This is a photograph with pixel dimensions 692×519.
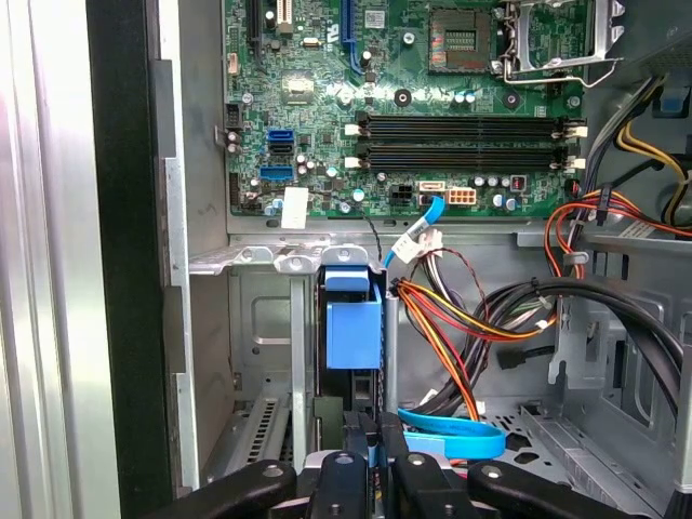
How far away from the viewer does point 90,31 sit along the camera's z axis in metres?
0.13

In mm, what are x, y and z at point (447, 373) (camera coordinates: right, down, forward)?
(77, 83, 327)

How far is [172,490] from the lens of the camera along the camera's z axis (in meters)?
0.15

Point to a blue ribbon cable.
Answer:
[454, 434]

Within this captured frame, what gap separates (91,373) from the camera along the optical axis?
12.87 inches

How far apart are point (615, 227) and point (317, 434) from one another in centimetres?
23.5

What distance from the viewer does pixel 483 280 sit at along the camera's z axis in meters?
0.32

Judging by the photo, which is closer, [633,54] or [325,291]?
[325,291]

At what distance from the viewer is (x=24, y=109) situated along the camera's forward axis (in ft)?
0.99

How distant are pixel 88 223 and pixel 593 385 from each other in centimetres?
36.9

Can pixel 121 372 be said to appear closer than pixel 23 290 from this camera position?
Yes

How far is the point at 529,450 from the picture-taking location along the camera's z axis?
0.28m

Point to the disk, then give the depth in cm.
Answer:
[354,330], 16.4 cm

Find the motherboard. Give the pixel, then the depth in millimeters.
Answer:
[411, 97], 290 millimeters

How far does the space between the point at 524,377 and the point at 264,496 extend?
0.29 metres

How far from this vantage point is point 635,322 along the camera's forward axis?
0.23 metres

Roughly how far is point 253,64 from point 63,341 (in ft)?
0.82

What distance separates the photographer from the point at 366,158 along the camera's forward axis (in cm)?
28.2

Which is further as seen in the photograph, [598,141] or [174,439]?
[598,141]

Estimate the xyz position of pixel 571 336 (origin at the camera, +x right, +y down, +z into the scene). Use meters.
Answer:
(0.143, 0.045, 0.269)
